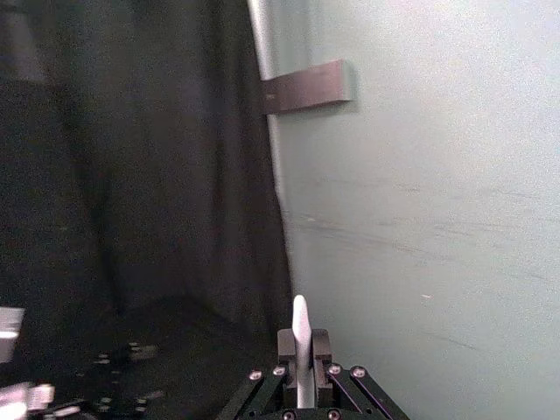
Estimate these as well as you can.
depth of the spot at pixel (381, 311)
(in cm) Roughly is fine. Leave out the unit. 84
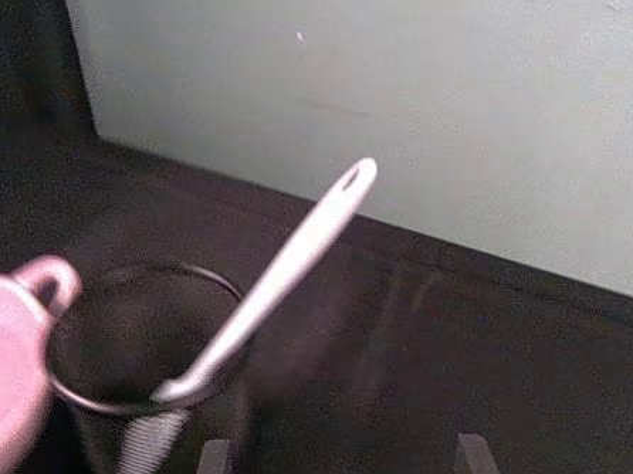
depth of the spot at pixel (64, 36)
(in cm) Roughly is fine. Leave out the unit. 88
